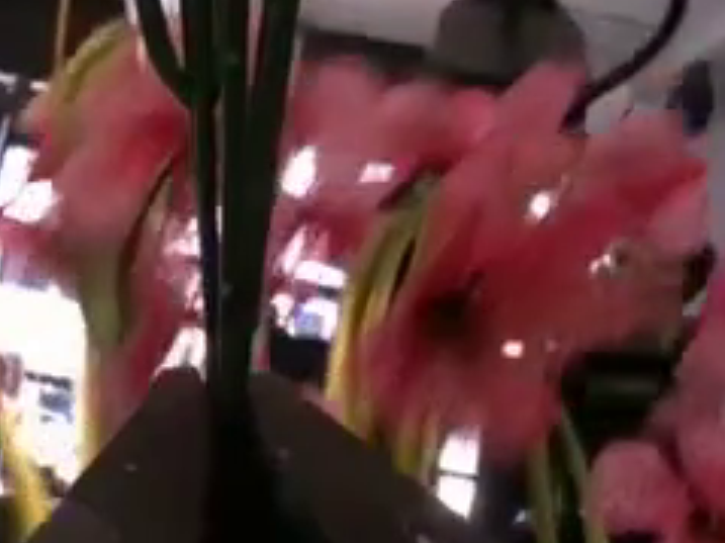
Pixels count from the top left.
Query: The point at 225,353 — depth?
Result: approx. 9.7 cm
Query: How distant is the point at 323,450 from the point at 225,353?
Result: approx. 1.8 cm
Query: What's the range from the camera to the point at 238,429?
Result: approx. 8.9 cm
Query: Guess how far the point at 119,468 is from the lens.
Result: approx. 7.7 cm
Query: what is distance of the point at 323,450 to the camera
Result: approx. 8.4 cm
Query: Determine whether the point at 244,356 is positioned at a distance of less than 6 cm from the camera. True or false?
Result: false
